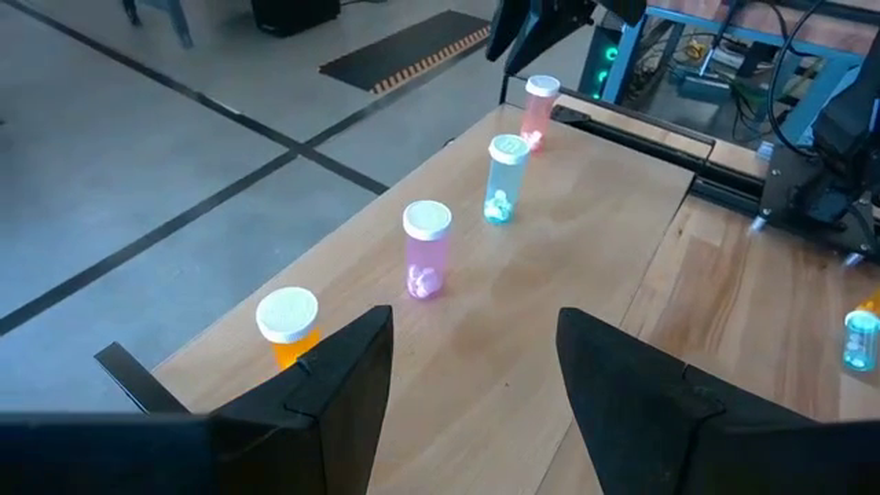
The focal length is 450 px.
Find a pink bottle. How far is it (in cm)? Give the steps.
Location: (426, 213)
Edges: (406, 250), (447, 250)
Size in pixels = 447 - 406 = 41 px
Real size ≈ 2.3 cm
Depth = focal length × real size / size in pixels = 450 × 2.3 / 41 = 25.2 cm
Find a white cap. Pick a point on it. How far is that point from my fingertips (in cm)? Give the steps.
Where the fingertips would meet: pixel (484, 329), depth ≈ 11.0 cm
White cap: pixel (289, 307), depth ≈ 19.6 cm
Forward = object depth - fingertip depth = 19.6 - 11.0 = 8.6 cm
Right of the fingertips ≈ -7.8 cm
Down from the fingertips ≈ 0.6 cm
Distance = √(forward² + right² + down²) = √(8.6² + (-7.8)² + 0.6²) = 11.6 cm
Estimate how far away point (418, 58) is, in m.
2.913
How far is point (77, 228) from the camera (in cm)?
167.1
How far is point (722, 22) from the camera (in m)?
1.313
